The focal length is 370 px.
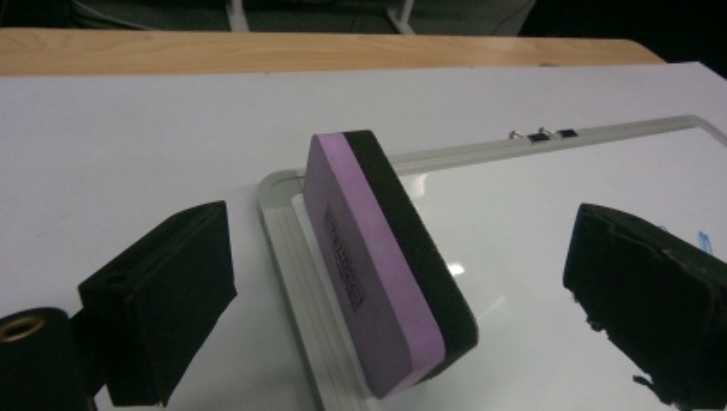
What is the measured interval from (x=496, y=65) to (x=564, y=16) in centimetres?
89.2

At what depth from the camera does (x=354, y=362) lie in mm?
157

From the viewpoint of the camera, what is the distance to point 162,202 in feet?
0.65

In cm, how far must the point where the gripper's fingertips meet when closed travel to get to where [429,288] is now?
3.1

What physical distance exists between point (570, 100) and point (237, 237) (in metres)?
0.34

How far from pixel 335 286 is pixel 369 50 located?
0.28 m

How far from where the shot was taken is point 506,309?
0.19m

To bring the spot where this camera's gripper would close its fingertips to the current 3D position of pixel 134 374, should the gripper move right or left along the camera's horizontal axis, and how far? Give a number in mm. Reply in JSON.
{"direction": "left", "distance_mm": 49}

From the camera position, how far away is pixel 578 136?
0.995ft

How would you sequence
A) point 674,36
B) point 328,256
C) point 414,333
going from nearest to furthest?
point 414,333 → point 328,256 → point 674,36

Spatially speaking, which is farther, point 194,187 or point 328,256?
point 194,187

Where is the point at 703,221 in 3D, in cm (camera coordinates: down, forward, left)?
(1.2, 27.2, -25.1)

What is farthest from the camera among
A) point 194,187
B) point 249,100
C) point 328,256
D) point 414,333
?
point 249,100

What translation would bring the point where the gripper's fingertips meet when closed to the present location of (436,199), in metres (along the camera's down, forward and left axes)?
(-0.011, 0.113, -0.035)

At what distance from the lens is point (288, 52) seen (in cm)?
34.2

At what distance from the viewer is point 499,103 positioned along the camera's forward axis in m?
0.33

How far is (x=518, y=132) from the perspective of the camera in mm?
304

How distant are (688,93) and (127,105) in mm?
576

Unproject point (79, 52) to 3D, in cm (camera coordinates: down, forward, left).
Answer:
(-11.9, 28.6, 22.0)

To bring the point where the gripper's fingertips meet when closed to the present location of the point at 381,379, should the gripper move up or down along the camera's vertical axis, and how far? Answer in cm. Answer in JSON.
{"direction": "down", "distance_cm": 5.8}

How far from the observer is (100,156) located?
8.14 inches

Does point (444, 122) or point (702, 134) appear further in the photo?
point (702, 134)

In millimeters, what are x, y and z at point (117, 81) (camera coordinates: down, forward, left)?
(-84, 247, 165)

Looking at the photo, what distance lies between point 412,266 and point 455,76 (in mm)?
261

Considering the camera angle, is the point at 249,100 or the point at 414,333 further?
the point at 249,100

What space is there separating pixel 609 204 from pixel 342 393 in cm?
22.7

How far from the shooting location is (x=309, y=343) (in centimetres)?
15.8
